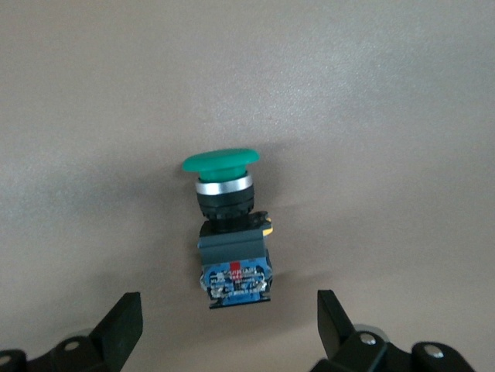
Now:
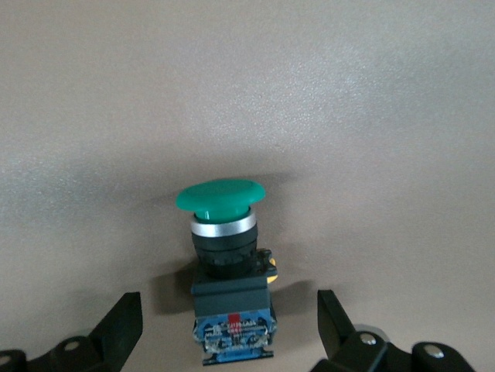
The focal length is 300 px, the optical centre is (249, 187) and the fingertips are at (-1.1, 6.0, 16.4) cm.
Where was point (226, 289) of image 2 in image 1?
[227, 241]
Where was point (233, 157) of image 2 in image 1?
[232, 130]
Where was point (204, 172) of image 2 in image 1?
[206, 144]
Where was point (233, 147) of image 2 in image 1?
[231, 121]
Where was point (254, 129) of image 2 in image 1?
[250, 104]
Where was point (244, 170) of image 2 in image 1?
[241, 141]
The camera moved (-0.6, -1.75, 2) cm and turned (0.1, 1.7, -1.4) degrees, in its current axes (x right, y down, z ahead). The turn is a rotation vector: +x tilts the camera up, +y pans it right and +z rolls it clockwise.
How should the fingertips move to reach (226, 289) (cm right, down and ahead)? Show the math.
Match in image 1: (227, 241)
Lens distortion: small
Corrected for the turn = (227, 241) rotated by (-0.1, -1.7, 1.4) degrees = (217, 241)
Shift in y = 241 - 289 = -48 px
Pixels from centre = 241 - 187 = 54 px
Depth = (focal length · move down - pixels from centre · move ahead) / shift = (300 · (-1.75) - 54 · 2) / (-48) = (-525 - 108) / (-48) = -633 / (-48) = 13.2 cm
Right of the camera = (x - centre x) · depth / focal length = (226 - 249) · 13.2 / 300 = -1.0 cm
Down from the camera = (y - centre y) · depth / focal length = (289 - 187) · 13.2 / 300 = 4.5 cm
From the fingertips = (right, down, depth) - fingertips = (-1.0, 4.5, 13.2) - (-1.1, 6.0, 16.4) = (0.1, -1.5, -3.2) cm
Between the fingers? no
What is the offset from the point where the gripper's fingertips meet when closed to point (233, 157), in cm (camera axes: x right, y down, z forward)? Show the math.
Match in image 1: (232, 130)
Lens distortion: small
Corrected for the turn = (232, 130) rotated by (-0.1, -1.7, 1.4) degrees = (224, 130)
Shift in y = 130 - 157 = -27 px
Pixels from centre = 130 - 187 = -57 px
Depth = (focal length · move down - pixels from centre · move ahead) / shift = (300 · (-1.75) - (-57) · 2) / (-27) = (-525 - (-114)) / (-27) = -411 / (-27) = 15.2 cm
Right of the camera = (x - centre x) · depth / focal length = (233 - 249) · 15.2 / 300 = -0.8 cm
Down from the camera = (y - centre y) · depth / focal length = (157 - 187) · 15.2 / 300 = -1.5 cm
From the fingertips = (right, down, depth) - fingertips = (-0.8, -1.5, 15.2) - (-1.1, 6.0, 16.4) = (0.3, -7.5, -1.2) cm
Between the fingers? no
